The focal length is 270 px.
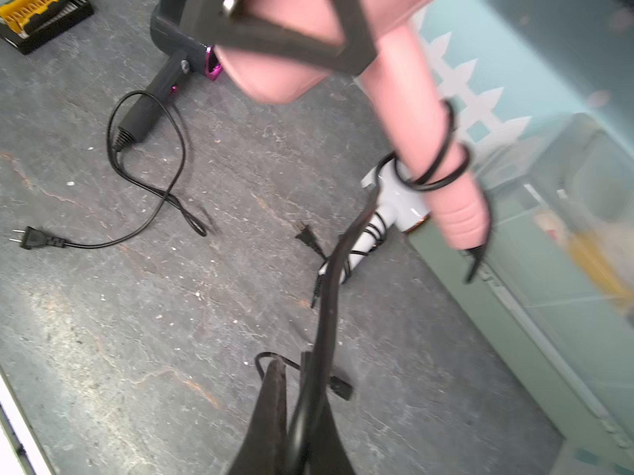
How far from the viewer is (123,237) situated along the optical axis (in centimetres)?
34.3

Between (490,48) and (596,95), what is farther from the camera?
(490,48)

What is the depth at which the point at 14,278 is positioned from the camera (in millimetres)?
291

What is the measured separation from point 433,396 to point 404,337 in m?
0.087

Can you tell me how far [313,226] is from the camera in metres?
0.451

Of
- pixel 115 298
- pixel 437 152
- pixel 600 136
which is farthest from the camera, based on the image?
pixel 600 136

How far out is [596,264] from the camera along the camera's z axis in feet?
1.078

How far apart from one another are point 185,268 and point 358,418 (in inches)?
12.42

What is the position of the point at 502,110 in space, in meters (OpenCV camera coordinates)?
(0.303, -0.197, 0.475)

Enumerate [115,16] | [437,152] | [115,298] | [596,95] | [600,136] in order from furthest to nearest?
1. [115,16]
2. [596,95]
3. [600,136]
4. [115,298]
5. [437,152]

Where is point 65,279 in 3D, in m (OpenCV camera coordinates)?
(-0.328, 0.051, 0.310)

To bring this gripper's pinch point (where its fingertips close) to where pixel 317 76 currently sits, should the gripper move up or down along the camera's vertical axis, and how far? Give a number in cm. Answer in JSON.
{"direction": "up", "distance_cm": 12.6}

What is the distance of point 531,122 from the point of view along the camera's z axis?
18.06 inches

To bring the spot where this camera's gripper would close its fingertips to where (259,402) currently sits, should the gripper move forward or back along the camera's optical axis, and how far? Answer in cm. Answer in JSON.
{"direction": "back", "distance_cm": 2.2}

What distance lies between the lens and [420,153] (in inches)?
6.86

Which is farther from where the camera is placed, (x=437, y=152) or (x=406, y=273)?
(x=406, y=273)

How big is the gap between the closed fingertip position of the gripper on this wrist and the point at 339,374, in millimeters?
333

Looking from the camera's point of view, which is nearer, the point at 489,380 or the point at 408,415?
the point at 408,415

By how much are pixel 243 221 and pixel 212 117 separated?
0.190m

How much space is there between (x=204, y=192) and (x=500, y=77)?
0.499 metres

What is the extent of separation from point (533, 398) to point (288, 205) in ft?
1.648

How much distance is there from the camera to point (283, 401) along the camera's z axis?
7.5 cm

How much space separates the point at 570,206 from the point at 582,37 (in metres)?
0.225

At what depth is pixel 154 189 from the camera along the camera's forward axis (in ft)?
1.232

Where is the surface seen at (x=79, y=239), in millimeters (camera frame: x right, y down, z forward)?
(-326, 3, 327)

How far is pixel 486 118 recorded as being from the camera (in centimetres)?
49.6

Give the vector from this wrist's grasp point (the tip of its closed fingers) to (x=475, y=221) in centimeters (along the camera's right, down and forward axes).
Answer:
(12.6, -5.9, 11.5)
